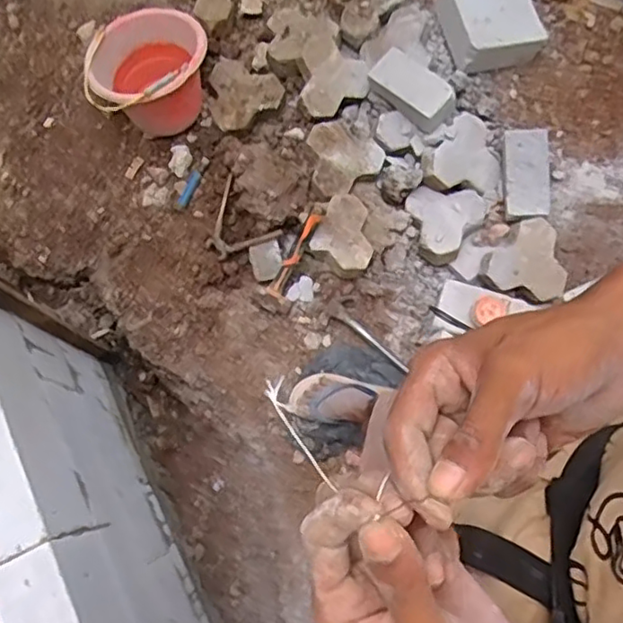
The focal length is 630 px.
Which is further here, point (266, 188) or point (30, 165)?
point (30, 165)

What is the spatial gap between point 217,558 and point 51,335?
0.68m

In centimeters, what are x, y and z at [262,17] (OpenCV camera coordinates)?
(-13.4, -80.4, 171.9)

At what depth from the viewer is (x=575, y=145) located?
150.0cm

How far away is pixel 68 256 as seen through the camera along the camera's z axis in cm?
166.8

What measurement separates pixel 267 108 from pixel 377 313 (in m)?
0.61

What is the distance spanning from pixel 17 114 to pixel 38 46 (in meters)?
0.20

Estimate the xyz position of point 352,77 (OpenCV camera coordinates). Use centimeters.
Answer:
(10.3, -59.2, 159.2)

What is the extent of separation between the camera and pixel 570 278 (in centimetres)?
150.6

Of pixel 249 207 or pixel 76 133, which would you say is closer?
pixel 249 207

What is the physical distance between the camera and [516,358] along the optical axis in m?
0.27

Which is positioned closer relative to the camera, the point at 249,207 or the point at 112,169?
the point at 249,207

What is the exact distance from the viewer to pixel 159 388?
1.65 metres

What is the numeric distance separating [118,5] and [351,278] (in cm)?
113.9

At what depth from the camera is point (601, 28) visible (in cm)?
154.9

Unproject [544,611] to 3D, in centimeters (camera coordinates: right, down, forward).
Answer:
(13.8, 17.8, 37.3)

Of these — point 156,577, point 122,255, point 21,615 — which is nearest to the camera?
point 21,615

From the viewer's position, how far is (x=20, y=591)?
86.1cm

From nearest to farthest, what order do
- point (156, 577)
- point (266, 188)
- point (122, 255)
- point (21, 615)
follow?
point (21, 615)
point (156, 577)
point (266, 188)
point (122, 255)

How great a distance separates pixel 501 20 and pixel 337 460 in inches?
43.20

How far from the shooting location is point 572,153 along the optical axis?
1.50 meters

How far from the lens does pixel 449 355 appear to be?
298 mm

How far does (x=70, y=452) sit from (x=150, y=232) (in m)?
0.63
